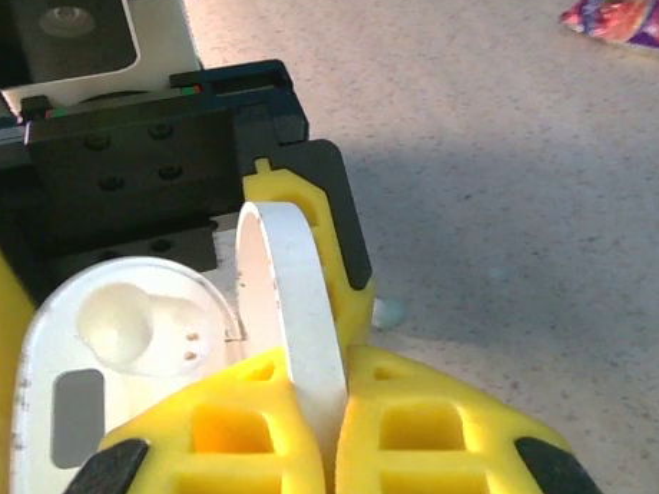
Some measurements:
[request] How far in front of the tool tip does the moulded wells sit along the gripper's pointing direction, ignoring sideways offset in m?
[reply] 0.013 metres.
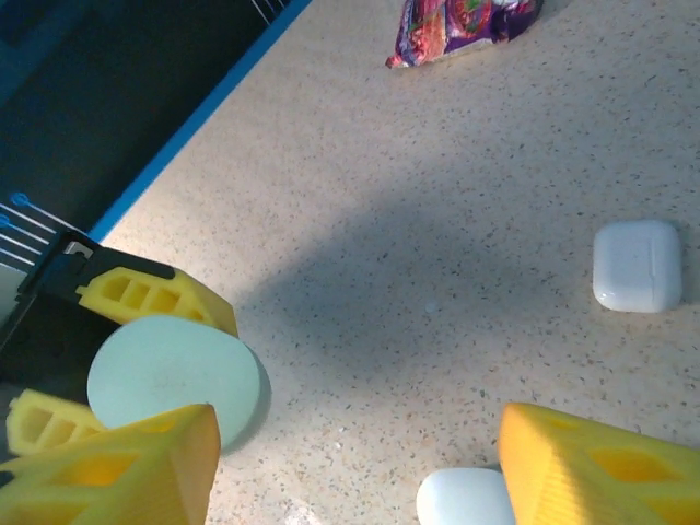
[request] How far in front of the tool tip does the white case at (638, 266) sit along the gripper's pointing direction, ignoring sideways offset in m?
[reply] 0.155 metres.
